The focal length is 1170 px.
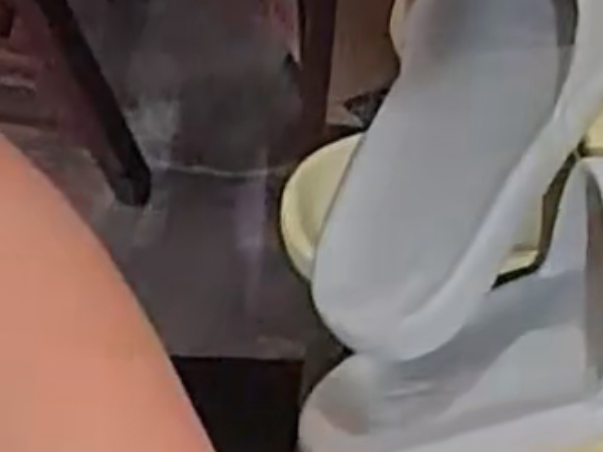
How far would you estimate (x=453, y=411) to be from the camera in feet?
1.579

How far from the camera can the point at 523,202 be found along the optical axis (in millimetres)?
518

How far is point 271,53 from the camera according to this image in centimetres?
128.9

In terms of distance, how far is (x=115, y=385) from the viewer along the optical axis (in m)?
0.314

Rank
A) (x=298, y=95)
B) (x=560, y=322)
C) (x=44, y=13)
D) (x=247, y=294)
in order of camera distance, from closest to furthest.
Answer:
(x=560, y=322) < (x=44, y=13) < (x=247, y=294) < (x=298, y=95)

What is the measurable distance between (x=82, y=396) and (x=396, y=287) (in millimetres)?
211

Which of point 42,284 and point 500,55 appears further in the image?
point 500,55

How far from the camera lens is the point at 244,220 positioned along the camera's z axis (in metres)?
1.171

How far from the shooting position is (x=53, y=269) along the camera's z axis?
316 mm

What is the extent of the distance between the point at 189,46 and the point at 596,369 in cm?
93.1

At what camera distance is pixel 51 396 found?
1.033 feet

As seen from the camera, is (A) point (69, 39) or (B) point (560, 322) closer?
(B) point (560, 322)

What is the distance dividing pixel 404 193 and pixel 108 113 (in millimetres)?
596

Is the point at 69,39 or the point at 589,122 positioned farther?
the point at 69,39

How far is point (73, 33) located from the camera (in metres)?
1.030

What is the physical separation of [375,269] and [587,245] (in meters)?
0.095

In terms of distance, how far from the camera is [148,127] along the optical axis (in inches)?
49.98

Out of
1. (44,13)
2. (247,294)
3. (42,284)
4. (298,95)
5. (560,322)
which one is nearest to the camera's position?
(42,284)

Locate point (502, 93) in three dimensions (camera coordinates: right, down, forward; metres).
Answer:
(0.091, -0.060, 0.528)

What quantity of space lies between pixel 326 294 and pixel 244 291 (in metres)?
0.638

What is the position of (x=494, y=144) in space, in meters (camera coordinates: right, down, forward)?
(0.085, -0.036, 0.514)

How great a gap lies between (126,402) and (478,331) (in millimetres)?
235

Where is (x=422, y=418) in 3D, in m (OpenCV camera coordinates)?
(0.050, 0.081, 0.488)
